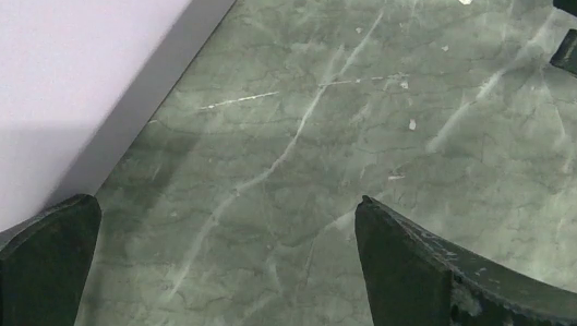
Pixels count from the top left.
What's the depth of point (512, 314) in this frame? 6.7 cm
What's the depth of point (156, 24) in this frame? 13.2 cm
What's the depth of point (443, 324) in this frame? 8.8 cm
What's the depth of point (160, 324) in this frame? 15.1 cm
